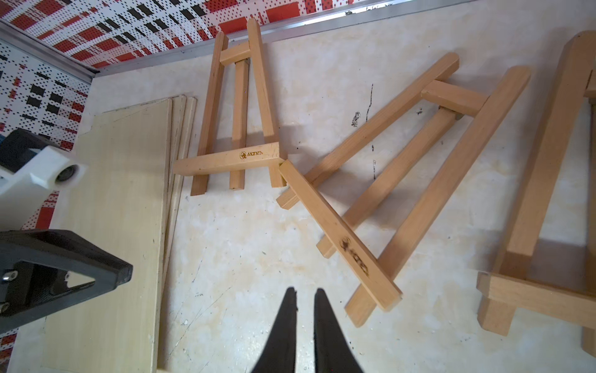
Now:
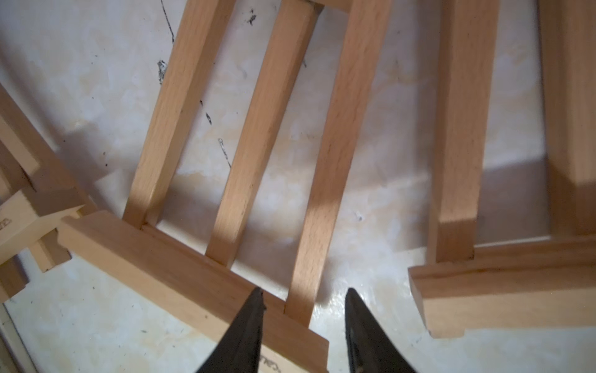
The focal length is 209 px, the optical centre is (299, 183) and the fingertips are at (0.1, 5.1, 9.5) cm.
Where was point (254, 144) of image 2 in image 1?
[396, 168]
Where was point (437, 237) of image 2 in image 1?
[503, 259]
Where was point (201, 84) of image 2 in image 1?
[379, 130]
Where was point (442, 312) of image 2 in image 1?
[501, 287]
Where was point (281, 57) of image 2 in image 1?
[428, 133]
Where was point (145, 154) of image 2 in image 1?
[338, 151]
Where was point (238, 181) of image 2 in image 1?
[382, 185]
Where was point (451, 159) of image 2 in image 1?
[522, 217]
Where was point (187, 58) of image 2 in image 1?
[382, 117]
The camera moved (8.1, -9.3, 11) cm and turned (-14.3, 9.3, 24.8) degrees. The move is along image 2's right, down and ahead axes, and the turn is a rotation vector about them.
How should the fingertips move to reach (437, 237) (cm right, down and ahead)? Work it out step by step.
Match in image 1: (503, 259)
Lens distortion: small
Corrected for the turn = (503, 259) rotated by (14.3, -9.3, -24.8) degrees = (445, 127)
Shift in y = 127 - 237 = -110 px
Pixels from centre = 127 - 183 = -56 px
Depth = (focal length * move down - pixels from centre * move ahead) / shift = (209 * (-9.3) - (-56) * 11) / (-110) = (-1943.7 - (-616)) / (-110) = -1327.7 / (-110) = 12.1 cm
Right of the camera ≈ 8.0 cm
Down from the camera ≈ 2.9 cm
From the fingertips = (right, down, depth) - fingertips = (8.0, 2.9, 12.1) - (0.1, 5.1, 9.5) = (7.9, -2.2, 2.6) cm
Between the fingers? no
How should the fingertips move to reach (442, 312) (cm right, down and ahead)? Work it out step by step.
Match in image 1: (501, 287)
Lens distortion: small
Corrected for the turn = (501, 287) rotated by (14.3, -9.3, -24.8) degrees = (449, 150)
Shift in y = 150 - 312 = -162 px
Pixels from centre = 150 - 183 = -33 px
Depth = (focal length * move down - pixels from centre * move ahead) / shift = (209 * (-9.3) - (-33) * 11) / (-162) = (-1943.7 - (-363)) / (-162) = -1580.7 / (-162) = 9.8 cm
Right of the camera ≈ 6.7 cm
Down from the camera ≈ 5.6 cm
From the fingertips = (right, down, depth) - fingertips = (6.7, 5.6, 9.8) - (0.1, 5.1, 9.5) = (6.6, 0.5, 0.3) cm
Between the fingers? no
